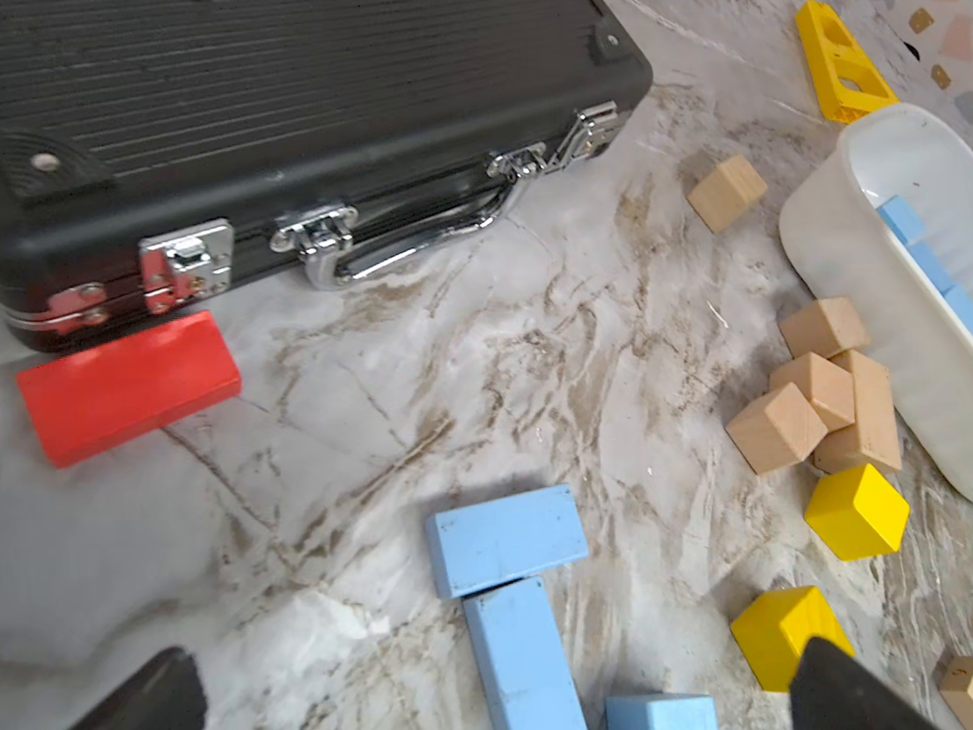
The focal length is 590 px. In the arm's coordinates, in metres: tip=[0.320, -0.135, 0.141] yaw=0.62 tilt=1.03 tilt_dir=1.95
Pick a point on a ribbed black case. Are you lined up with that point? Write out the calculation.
Ribbed black case: pixel (239, 4)
Where the gripper would land if lowered straight down: (353, 686)
Offset right in the image ≈ -0.078 m
Offset up in the image ≈ 0.206 m
Image right, in the arm's axes = (cos(yaw), sin(yaw)) = (cos(0.62), sin(0.62)) = (0.814, 0.581)
Image up, in the arm's axes = (-sin(yaw), cos(yaw)) = (-0.581, 0.814)
Move = offset right · image right + offset up · image up = -0.078 · (0.814, 0.581) + 0.206 · (-0.581, 0.814) = (-0.183, 0.122) m
New position = tip + move = (0.320, -0.135) + (-0.183, 0.122) = (0.137, -0.013) m
Distance to move = √((-0.183)² + 0.122²) = 0.220 m
Lined up (within 0.02 m)? 0.220 ≥ 0.02, so no
